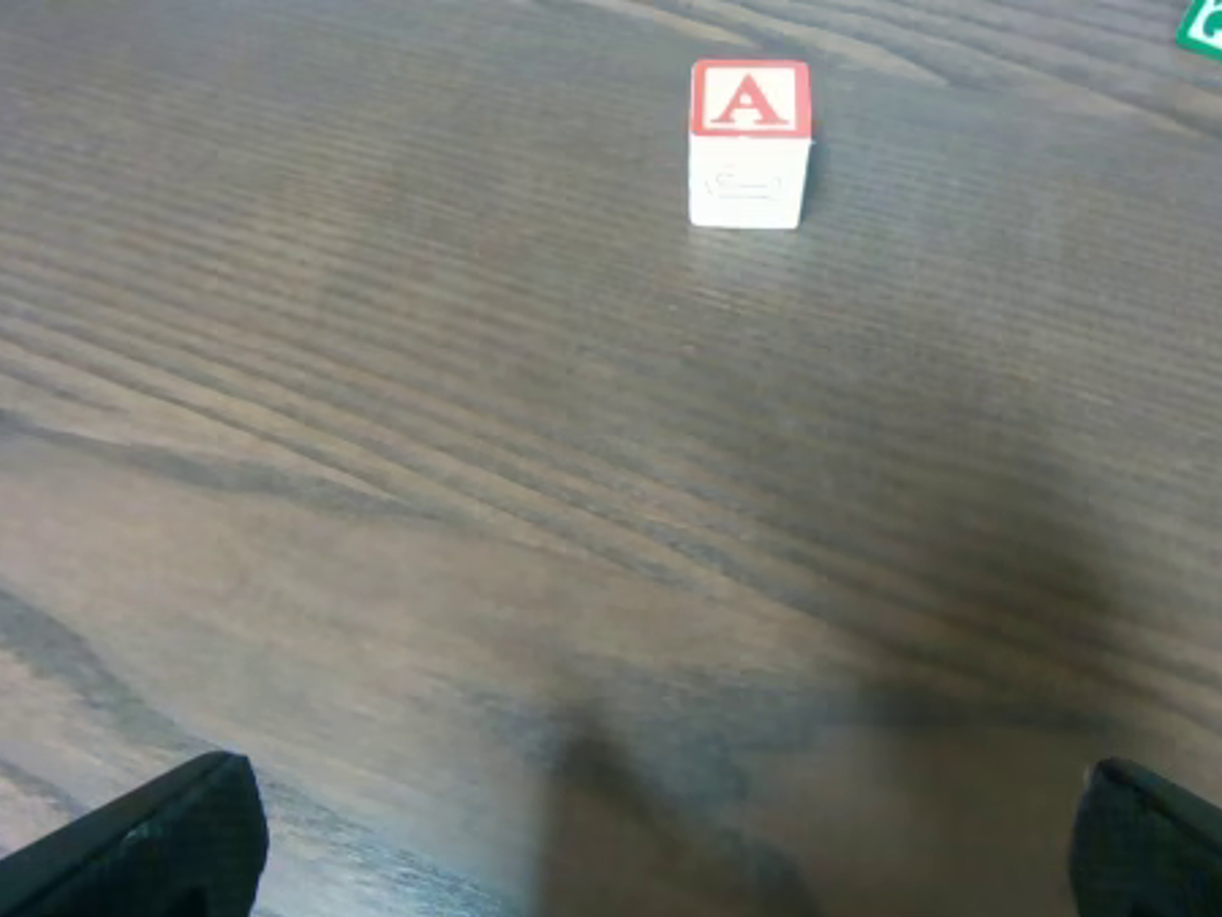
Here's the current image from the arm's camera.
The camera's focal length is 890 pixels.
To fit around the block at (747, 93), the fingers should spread 3 centimetres.
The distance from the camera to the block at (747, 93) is 22 centimetres.
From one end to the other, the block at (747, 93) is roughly 4 centimetres.
